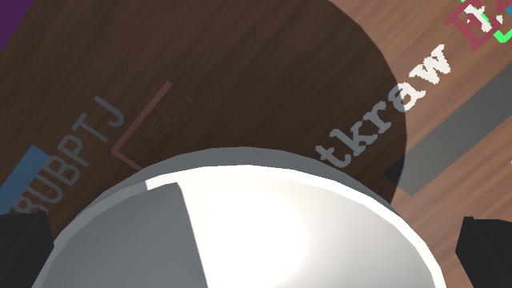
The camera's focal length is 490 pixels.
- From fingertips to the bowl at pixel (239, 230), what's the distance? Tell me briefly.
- About 12.2 centimetres.
